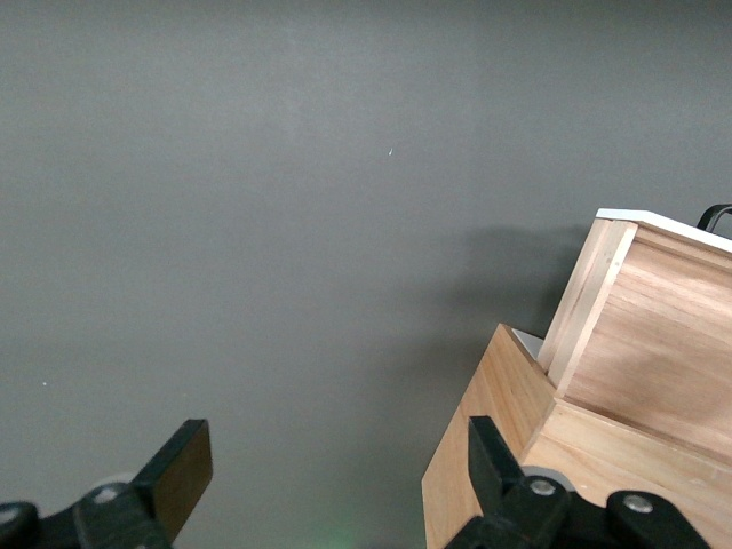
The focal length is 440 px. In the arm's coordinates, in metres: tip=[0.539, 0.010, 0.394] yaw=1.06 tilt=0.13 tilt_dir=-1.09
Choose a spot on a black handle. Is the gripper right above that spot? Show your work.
Black handle: at (707, 222)
Going straight down, the gripper lands at: (384, 264)
Error right in the image ~ 0.288 m
Error up in the image ~ 0.059 m
Image right, in the arm's axes = (cos(yaw), sin(yaw)) = (cos(1.06), sin(1.06)) = (0.489, 0.872)
Image up, in the arm's axes = (-sin(yaw), cos(yaw)) = (-0.872, 0.489)
Move = error right * image right + error up * image up = 0.288 * (0.489, 0.872) + 0.059 * (-0.872, 0.489) = (0.089, 0.280) m
Goal = tip + move = (0.539, 0.010) + (0.089, 0.280) = (0.628, 0.290) m
Length of the move = sqrt(0.089**2 + 0.280**2) = 0.294 m
Lined up (within 0.02 m)? 0.294 >= 0.02, so no
